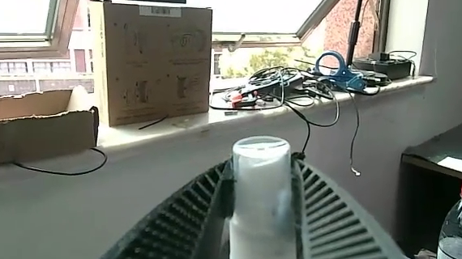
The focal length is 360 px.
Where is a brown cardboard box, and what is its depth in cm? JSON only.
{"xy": [151, 48], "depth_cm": 56.3}
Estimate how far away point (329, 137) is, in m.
0.871
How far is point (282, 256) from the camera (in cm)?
13.1
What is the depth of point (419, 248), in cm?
128.5
